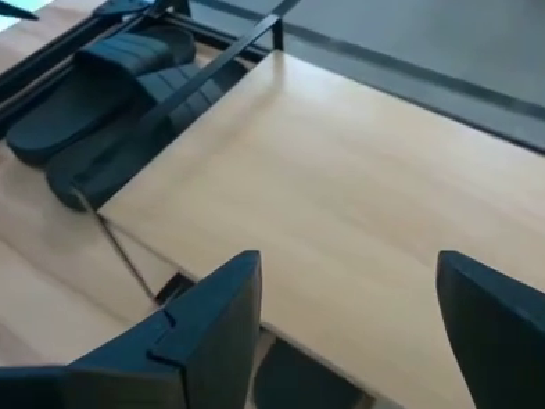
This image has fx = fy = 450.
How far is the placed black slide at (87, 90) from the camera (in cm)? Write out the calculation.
Actual span: about 24.9 cm
Edges: (10, 147), (173, 28)
Span in the image = sqrt((173 - 10)^2 + (147 - 28)^2) = 202 px
Depth = focal length * actual span / span in the image = 450 * 24.9 / 202 = 55.5 cm
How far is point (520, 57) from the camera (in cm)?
198.3
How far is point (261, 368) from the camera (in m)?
0.345
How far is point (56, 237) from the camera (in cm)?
44.7
